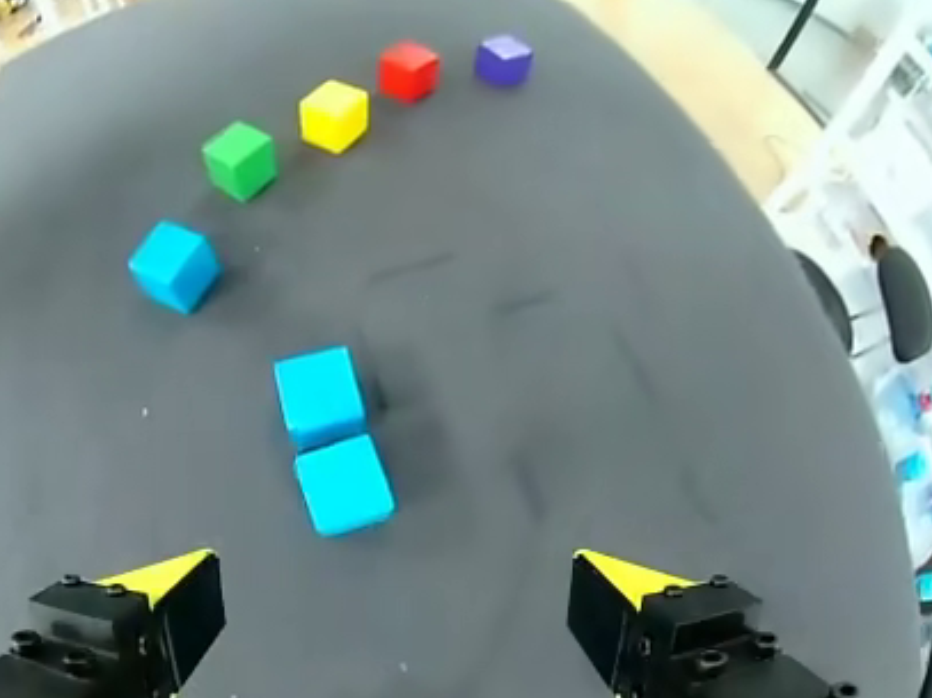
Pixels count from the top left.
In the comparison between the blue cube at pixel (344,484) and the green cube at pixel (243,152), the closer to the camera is the blue cube.
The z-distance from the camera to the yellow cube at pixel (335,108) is 10 inches.
